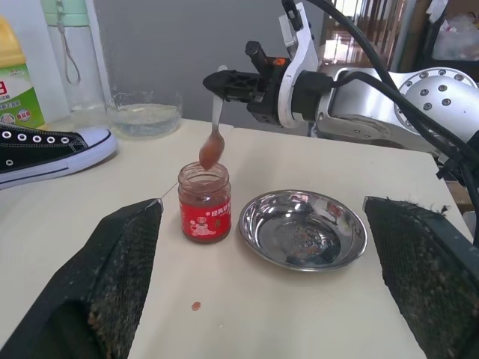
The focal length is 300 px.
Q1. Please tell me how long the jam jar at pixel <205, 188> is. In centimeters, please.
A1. 8.3cm

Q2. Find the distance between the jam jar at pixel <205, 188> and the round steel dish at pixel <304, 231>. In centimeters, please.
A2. 13.4cm

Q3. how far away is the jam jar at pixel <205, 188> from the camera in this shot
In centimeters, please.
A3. 30.7cm

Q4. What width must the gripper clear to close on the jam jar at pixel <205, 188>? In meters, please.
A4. 0.054m

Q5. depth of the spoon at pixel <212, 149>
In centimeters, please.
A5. 31.2cm

